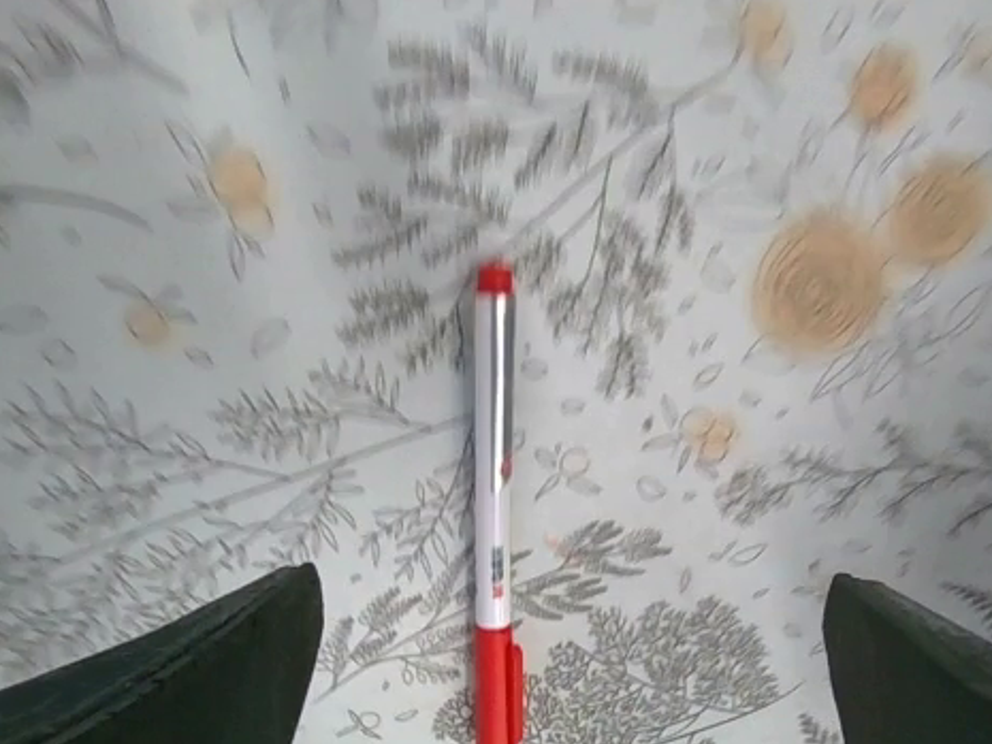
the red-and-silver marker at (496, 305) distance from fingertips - 12 centimeters
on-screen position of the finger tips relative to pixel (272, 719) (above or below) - above
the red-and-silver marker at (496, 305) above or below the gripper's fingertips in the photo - above
